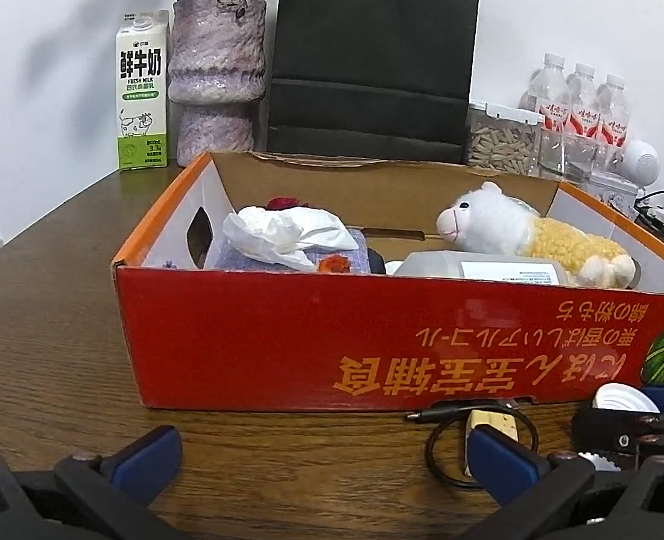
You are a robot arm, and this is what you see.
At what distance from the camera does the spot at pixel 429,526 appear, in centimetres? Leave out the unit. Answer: 14.5
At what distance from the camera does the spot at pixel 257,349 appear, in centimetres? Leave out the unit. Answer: 17.4
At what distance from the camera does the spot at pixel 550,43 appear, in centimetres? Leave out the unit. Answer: 60.5
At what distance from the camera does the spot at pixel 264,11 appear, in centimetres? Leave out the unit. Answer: 53.8
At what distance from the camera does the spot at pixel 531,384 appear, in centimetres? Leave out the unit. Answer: 19.9
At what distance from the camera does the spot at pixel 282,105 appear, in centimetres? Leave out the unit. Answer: 55.9
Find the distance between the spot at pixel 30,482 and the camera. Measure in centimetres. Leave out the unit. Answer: 7.5
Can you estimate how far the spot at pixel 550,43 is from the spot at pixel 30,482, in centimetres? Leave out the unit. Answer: 79.6
